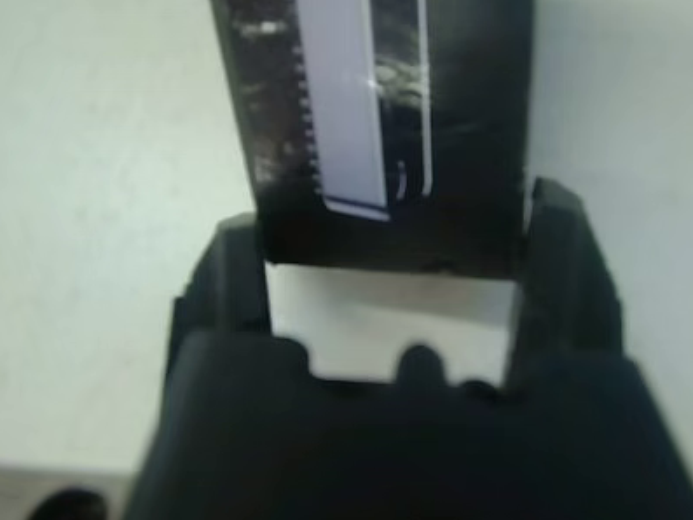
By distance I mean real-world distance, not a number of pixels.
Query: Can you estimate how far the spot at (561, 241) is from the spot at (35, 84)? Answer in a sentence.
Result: The straight-line distance between the spot at (35, 84) and the spot at (561, 241) is 15.9 centimeters.
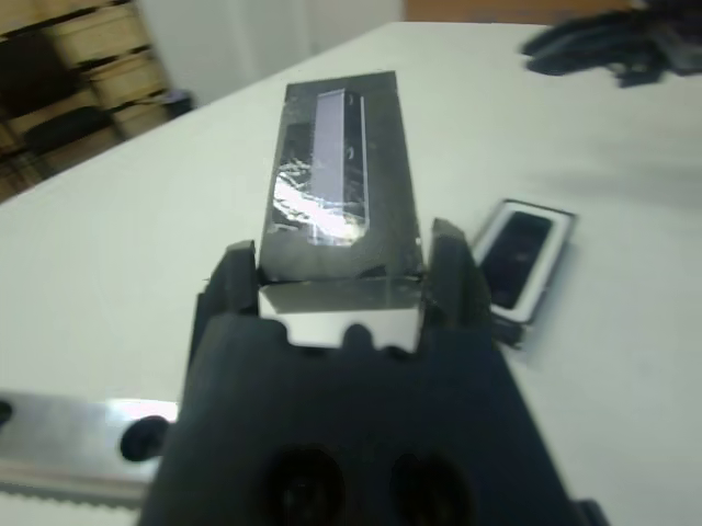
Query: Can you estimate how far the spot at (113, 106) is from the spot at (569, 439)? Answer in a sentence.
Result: The straight-line distance between the spot at (569, 439) and the spot at (113, 106) is 297.0 centimeters.
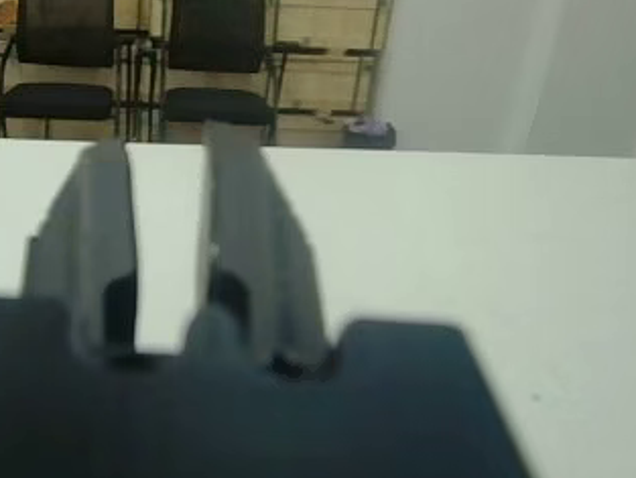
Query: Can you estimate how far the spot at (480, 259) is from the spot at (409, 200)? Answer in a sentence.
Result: The straight-line distance between the spot at (409, 200) and the spot at (480, 259) is 12.4 centimeters.
